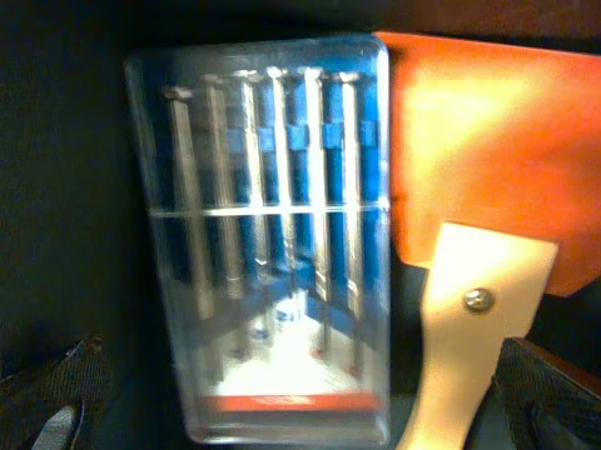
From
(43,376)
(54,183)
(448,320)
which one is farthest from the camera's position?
(448,320)

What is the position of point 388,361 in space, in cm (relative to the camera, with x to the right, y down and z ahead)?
(3.3, 5.2, 15.3)

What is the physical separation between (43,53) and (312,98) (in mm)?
69

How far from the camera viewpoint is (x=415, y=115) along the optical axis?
123 mm

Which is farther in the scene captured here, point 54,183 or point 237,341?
point 237,341

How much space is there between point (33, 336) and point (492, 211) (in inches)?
5.12

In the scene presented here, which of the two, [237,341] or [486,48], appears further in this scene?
[237,341]

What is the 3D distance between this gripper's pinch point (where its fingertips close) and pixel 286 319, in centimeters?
5.3

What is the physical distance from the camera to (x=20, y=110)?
0.082 meters

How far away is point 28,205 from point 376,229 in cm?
9.7

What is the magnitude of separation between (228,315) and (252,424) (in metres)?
0.049

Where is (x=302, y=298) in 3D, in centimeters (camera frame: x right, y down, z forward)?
(0.1, 2.6, 14.5)

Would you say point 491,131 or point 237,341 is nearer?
point 491,131

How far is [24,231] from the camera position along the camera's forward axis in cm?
8.4

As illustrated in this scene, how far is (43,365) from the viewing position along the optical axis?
0.076 meters

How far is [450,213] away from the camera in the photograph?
131 millimetres

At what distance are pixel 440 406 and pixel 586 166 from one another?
98 millimetres

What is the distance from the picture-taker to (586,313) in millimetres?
156

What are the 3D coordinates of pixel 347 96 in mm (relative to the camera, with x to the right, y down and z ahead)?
(14, -38, 121)

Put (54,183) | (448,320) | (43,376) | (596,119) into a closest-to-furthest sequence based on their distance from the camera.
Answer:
(43,376) → (54,183) → (596,119) → (448,320)

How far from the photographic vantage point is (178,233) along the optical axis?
5.41 inches

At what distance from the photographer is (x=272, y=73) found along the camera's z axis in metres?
0.120

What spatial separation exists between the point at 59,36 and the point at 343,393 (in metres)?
0.146

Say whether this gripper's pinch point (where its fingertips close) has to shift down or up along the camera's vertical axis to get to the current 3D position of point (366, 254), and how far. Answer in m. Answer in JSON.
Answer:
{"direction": "up", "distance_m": 0.024}

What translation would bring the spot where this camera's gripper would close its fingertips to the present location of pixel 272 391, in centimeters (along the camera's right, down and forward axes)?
(-1.0, 3.0, 6.2)

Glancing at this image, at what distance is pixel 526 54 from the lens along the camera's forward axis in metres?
0.112

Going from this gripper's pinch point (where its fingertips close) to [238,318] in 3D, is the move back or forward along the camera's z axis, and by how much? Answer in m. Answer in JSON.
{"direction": "forward", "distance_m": 0.052}
